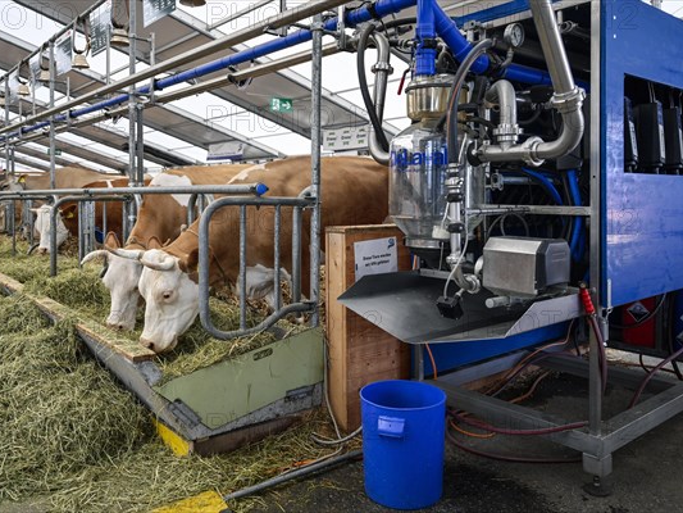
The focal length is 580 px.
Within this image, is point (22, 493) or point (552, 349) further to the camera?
point (552, 349)

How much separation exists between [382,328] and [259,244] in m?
1.16

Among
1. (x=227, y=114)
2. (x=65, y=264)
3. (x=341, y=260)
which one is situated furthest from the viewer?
(x=227, y=114)

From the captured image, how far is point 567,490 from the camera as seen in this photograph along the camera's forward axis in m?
2.28

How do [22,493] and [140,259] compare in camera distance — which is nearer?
[22,493]

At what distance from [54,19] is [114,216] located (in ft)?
20.1

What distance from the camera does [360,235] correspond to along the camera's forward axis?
2668 millimetres

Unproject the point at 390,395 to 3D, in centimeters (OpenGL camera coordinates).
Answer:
(20, -57, -237)

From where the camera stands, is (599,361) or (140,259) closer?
(599,361)

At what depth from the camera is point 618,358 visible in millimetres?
4273

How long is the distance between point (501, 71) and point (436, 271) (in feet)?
2.86

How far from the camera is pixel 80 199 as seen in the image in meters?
3.94

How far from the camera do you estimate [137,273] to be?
355cm

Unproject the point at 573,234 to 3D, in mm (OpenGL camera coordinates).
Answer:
(1000, 97, -2502)

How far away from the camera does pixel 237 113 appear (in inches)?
594

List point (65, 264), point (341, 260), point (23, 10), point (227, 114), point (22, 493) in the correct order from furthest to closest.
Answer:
point (227, 114)
point (23, 10)
point (65, 264)
point (341, 260)
point (22, 493)

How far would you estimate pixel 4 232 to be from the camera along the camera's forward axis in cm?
919

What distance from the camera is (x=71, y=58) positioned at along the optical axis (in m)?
5.74

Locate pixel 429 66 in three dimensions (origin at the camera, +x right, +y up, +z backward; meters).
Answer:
(0.33, 0.70, -2.13)

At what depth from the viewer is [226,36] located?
2782 millimetres

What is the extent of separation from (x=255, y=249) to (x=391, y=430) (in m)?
1.68

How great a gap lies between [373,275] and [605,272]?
94 centimetres

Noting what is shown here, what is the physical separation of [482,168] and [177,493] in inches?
66.9
